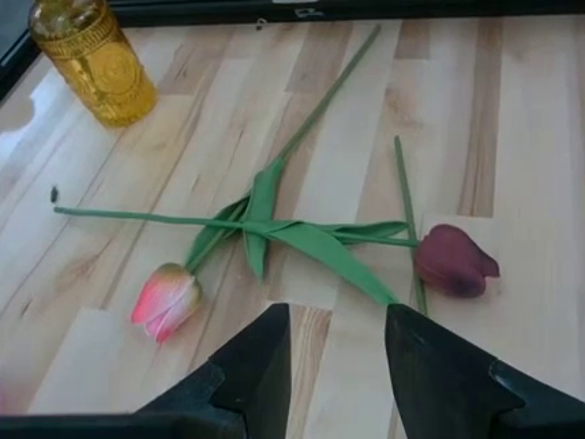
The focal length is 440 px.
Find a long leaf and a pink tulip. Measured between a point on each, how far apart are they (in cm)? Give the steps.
Long leaf: pixel (312, 240), depth ≈ 28.1 cm
Pink tulip: pixel (171, 297), depth ≈ 26.5 cm
Offset across the image ≈ 9.2 cm
Depth offset = 28.1 - 26.5 = 1.6 cm
Total distance = √(offset across the image² + depth offset²) = √(9.2² + 1.6²) = 9.3 cm
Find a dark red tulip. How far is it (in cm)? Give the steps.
Location: (454, 266)
Edge pixels: (424, 238), (483, 292)
Size in pixels = √((483 - 424)² + (292 - 238)²) = 80 px
True size ≈ 4.3 cm
Depth = focal length × true size / size in pixels = 440 × 4.3 / 80 = 23.6 cm
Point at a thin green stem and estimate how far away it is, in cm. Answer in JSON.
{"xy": [397, 142], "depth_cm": 33.0}
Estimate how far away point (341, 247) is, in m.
0.275
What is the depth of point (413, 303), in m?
0.263
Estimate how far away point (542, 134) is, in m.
0.308
